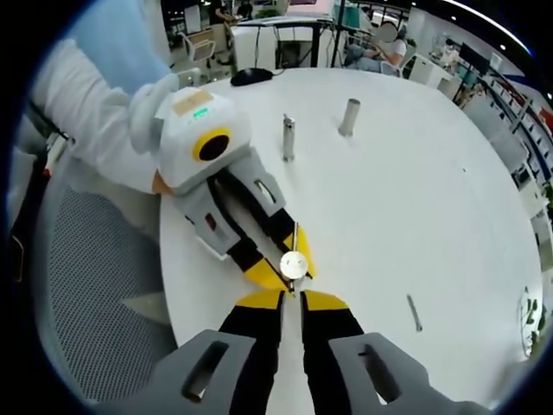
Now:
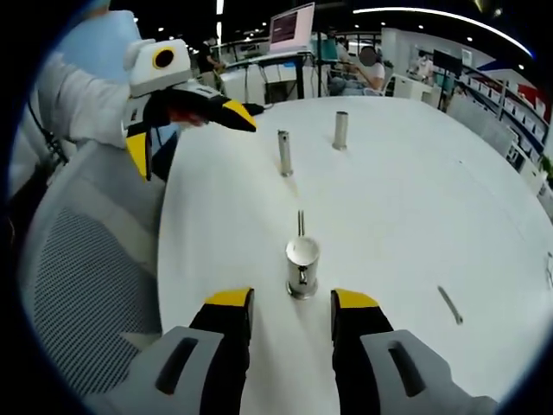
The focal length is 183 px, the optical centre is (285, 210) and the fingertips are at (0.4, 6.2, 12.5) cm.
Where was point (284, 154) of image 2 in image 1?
[288, 141]
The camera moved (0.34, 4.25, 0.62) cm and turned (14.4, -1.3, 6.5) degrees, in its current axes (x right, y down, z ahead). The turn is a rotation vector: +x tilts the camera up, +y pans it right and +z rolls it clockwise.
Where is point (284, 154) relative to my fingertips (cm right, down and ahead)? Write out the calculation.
Same point in image 1: (288, 141)
Lens distortion: small
Without the rotation = (288, 141) rotated by (-14.4, 1.3, -6.5) degrees = (287, 190)
Shift in y = 190 - 154 = 36 px
Pixels from centre = 190 - 210 = -20 px
Depth = (focal length * move down - pixels from centre * move ahead) / shift = (183 * 4.25 - (-20) * 0.62) / 36 = (777.75 - (-12.4)) / 36 = 790.15 / 36 = 21.9 cm
Right of the camera: about -0.1 cm
Down from the camera: about -7.0 cm
Offset = (right, down, depth) - fingertips = (-0.1, -7.0, 21.9) - (0.4, 6.2, 12.5) = (-0.5, -13.2, 9.4) cm
Would the fingertips close on that exact spot? no
